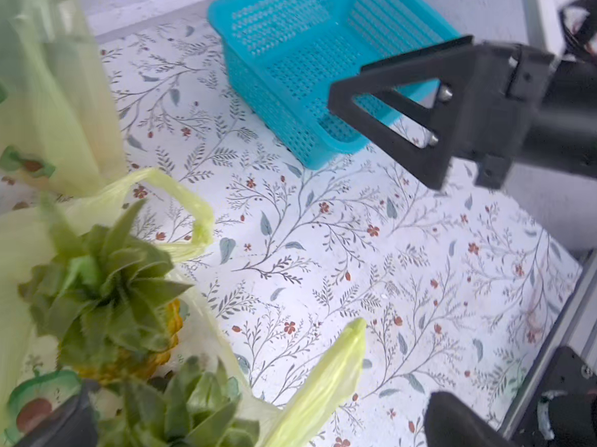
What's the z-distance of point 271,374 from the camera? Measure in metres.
0.370 m
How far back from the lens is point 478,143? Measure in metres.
0.176 m
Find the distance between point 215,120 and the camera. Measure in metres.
0.478 m
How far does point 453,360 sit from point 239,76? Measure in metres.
0.442 m
